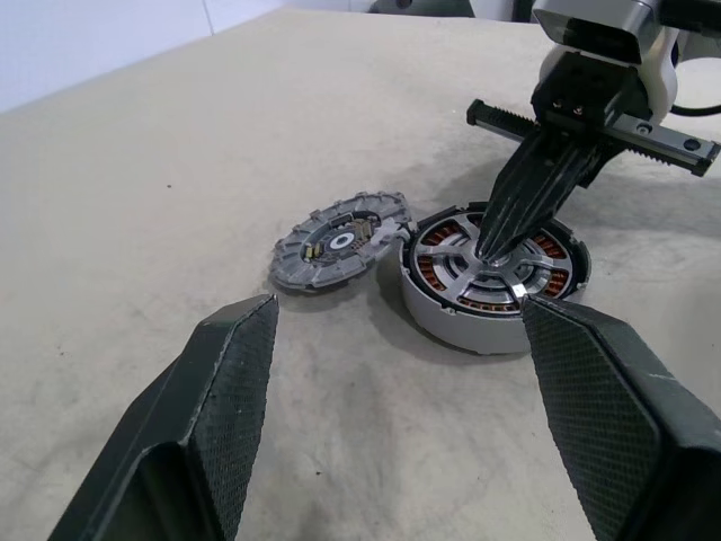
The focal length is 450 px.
Say which is more distant from the camera: the motor housing located at (452,321) or the surface at (404,125).
a: the motor housing located at (452,321) b: the surface at (404,125)
=> b
Say which is more distant from the camera: the lid located at (332,239) or the surface at (341,337).
a: the surface at (341,337) b: the lid located at (332,239)
=> b
Say which is more distant from the camera: the surface at (448,486) or the surface at (361,346).
a: the surface at (361,346) b: the surface at (448,486)
=> a
Say which is more distant from the camera: the surface at (662,214) or the surface at (624,109).
a: the surface at (662,214) b: the surface at (624,109)
=> a
